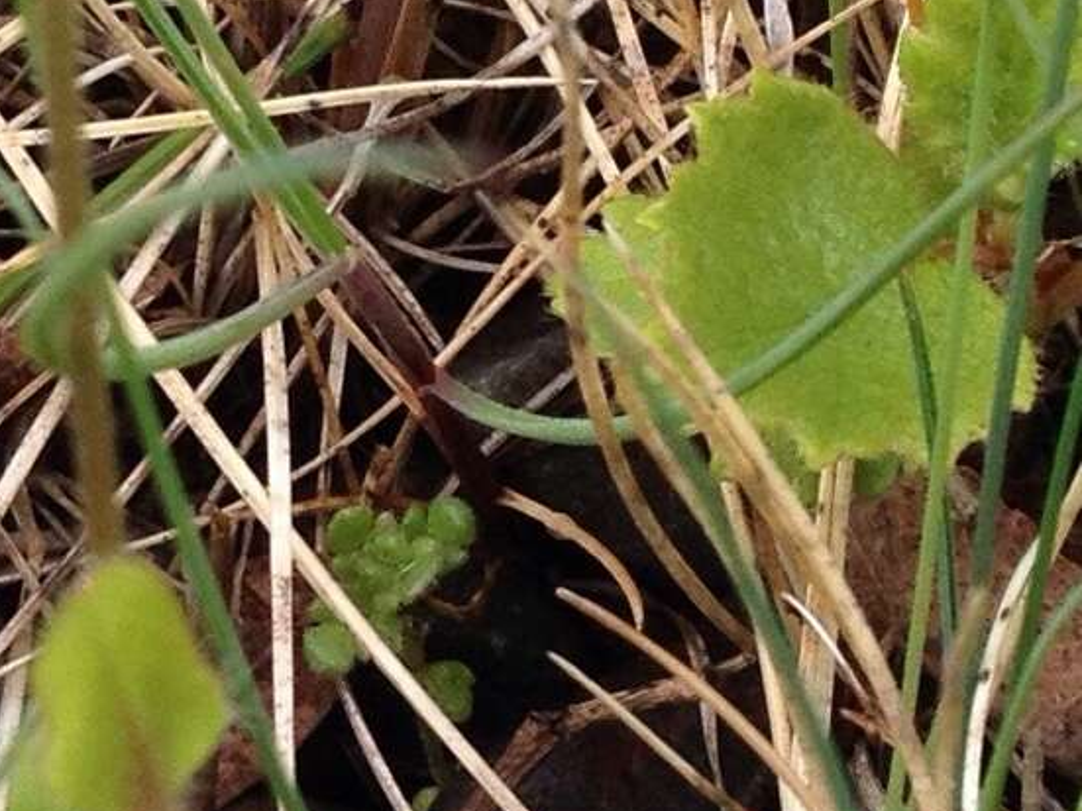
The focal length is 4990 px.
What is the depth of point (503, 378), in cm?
37.5
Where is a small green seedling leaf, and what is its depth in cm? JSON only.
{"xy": [798, 262], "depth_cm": 34.5}
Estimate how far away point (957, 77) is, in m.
0.348
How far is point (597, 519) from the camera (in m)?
0.372
